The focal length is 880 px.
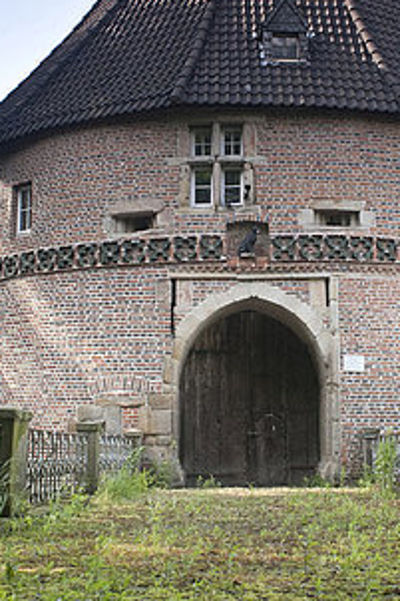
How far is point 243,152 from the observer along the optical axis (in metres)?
15.9

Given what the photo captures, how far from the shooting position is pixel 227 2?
17.5 metres

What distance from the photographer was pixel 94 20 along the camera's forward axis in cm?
1936

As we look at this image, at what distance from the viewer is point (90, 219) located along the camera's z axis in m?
16.5

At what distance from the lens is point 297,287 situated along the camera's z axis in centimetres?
1553

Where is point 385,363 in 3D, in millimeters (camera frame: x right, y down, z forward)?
(3280, 1111, 15351)

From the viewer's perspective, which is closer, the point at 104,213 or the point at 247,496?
the point at 247,496

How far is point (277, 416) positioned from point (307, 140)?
17.4 feet

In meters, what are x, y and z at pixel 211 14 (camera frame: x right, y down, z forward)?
(0.24, -5.59, 17.19)

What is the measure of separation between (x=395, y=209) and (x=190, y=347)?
14.8ft

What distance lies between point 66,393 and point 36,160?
4.75 metres

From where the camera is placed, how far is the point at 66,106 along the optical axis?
56.1 ft

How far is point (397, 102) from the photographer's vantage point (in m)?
15.7

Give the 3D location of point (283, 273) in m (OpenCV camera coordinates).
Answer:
(1.49, -0.48, 15.55)

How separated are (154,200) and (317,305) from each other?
3.54 meters

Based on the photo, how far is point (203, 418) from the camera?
55.3ft

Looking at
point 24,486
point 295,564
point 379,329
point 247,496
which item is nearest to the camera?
point 295,564

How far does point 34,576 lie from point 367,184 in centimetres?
1178

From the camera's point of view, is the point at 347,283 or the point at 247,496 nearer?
the point at 247,496

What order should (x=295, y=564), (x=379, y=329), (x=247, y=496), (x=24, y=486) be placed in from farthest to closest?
(x=379, y=329) → (x=247, y=496) → (x=24, y=486) → (x=295, y=564)

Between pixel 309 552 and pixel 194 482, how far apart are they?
1043 cm

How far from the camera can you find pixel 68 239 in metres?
16.6
